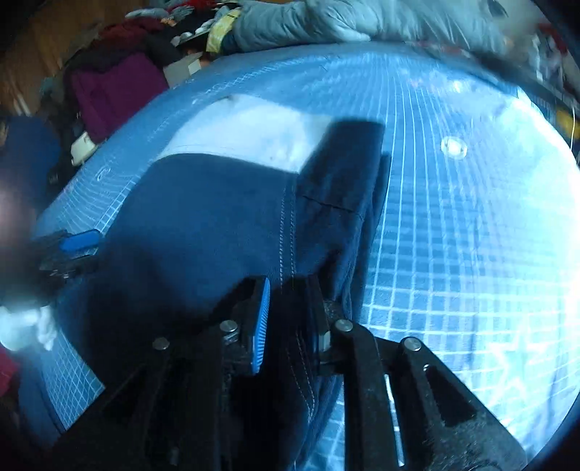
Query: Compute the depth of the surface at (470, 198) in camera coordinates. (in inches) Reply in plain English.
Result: The depth of the surface at (470, 198) is 6.8 inches.
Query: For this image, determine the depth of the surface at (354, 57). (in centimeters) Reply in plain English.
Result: Measured from the camera, the surface at (354, 57) is 47.9 centimeters away.
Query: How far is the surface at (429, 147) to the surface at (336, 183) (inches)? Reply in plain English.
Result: Taking depth into account, the surface at (429, 147) and the surface at (336, 183) are 6.4 inches apart.
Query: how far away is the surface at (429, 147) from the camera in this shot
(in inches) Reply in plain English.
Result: The distance between the lens and the surface at (429, 147) is 8.7 inches.
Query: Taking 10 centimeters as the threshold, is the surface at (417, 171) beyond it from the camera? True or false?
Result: true
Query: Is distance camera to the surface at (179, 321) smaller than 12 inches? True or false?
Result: true
